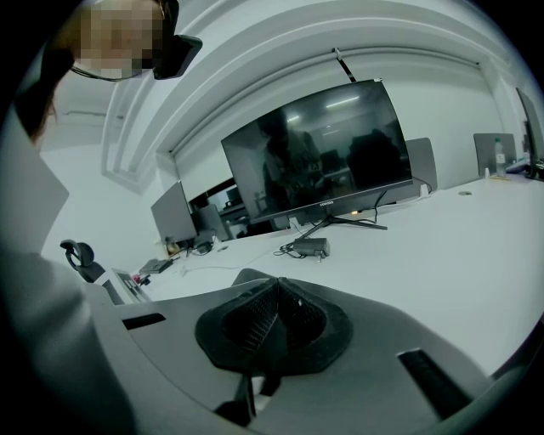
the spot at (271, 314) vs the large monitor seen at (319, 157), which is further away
That would be the large monitor seen at (319, 157).

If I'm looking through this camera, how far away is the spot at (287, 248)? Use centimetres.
41.5 cm from the camera.

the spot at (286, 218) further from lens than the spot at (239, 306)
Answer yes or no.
yes

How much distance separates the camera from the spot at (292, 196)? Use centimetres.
Around 42.6 cm.

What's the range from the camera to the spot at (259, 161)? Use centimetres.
The depth is 41.8 cm.

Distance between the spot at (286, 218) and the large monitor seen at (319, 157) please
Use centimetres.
They're about 31.8 cm apart.

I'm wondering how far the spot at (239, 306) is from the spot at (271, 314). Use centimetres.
Estimated: 4.5 cm.

